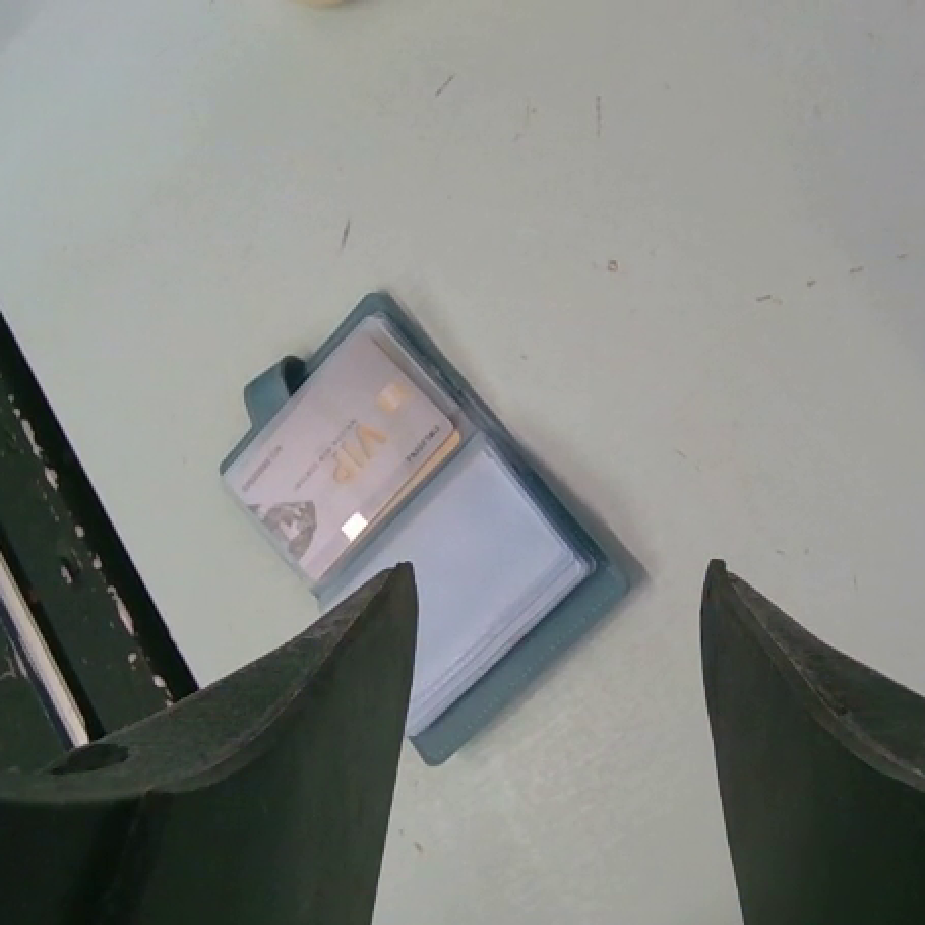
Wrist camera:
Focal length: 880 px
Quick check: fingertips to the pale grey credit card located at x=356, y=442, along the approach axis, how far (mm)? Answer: 147 mm
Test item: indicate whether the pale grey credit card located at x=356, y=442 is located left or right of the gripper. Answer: left
